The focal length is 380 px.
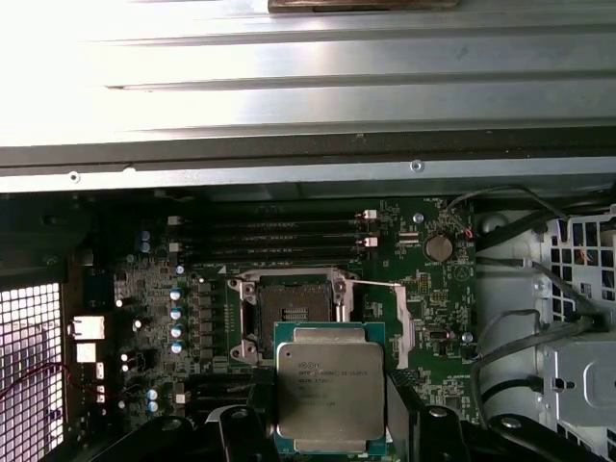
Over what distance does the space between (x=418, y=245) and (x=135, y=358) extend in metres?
0.24

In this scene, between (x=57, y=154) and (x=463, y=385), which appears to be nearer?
(x=57, y=154)

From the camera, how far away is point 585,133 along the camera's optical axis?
5.83 inches

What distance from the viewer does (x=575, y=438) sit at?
281 millimetres

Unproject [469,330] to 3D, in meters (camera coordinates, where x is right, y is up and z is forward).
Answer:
(0.127, -0.074, 0.298)

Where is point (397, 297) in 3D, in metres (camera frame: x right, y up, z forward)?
(0.069, -0.048, 0.293)

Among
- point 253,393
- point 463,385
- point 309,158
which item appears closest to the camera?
point 253,393

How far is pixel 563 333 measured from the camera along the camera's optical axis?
0.22 m

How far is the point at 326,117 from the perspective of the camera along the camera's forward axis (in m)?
0.31

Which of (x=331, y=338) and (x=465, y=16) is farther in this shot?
(x=465, y=16)

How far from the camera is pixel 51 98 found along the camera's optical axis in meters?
0.32

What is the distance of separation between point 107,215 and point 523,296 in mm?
345

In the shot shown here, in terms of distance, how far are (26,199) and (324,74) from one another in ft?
0.76

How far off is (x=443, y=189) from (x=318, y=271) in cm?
11.1

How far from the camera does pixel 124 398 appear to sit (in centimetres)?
29.6

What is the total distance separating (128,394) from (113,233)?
0.13 m

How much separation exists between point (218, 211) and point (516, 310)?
9.94 inches

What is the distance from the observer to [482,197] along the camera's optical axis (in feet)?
1.01

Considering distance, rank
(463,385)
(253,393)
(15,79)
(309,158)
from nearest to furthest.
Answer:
(253,393) < (309,158) < (463,385) < (15,79)

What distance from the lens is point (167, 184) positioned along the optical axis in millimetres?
153

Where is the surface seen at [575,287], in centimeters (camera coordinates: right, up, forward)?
(19.4, -3.7, 27.4)

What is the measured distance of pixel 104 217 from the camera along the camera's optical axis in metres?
0.30

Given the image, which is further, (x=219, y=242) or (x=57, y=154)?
(x=219, y=242)
